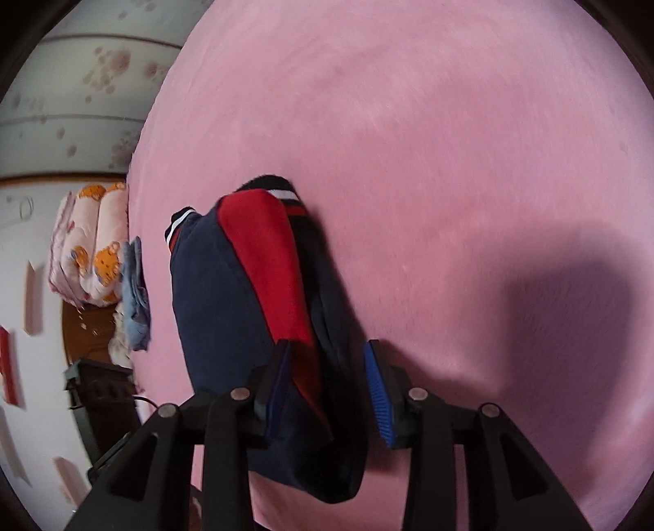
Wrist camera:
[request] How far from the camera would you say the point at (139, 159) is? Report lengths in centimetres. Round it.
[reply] 84 centimetres
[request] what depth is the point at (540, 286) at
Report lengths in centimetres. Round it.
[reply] 7 centimetres
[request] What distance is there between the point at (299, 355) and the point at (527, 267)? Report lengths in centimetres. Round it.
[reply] 11 centimetres
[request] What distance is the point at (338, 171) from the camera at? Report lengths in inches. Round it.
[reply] 5 inches
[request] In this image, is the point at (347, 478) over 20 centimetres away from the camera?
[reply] no
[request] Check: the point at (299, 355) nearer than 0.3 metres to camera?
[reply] yes
